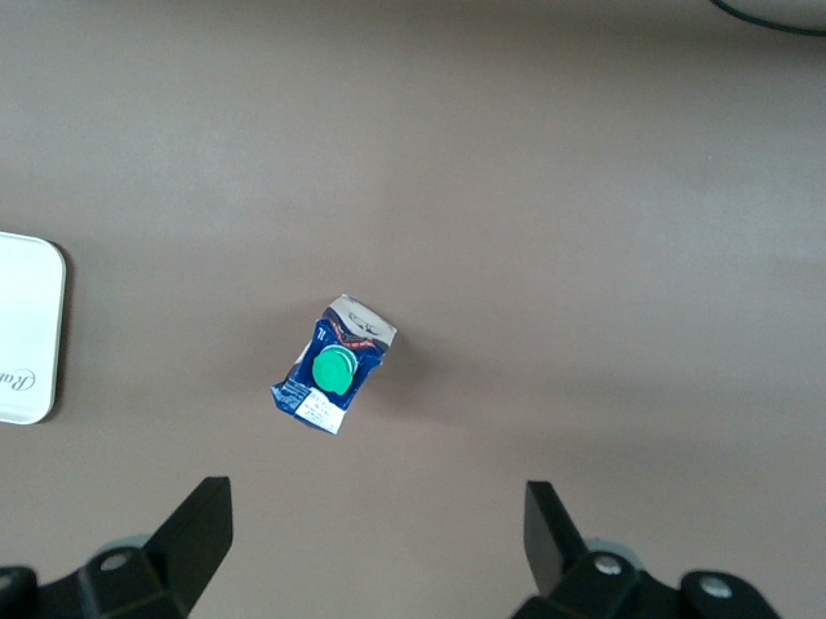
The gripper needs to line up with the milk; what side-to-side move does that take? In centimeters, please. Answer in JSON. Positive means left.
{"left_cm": 4.9}

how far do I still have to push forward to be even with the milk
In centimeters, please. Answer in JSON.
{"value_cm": 21.2}

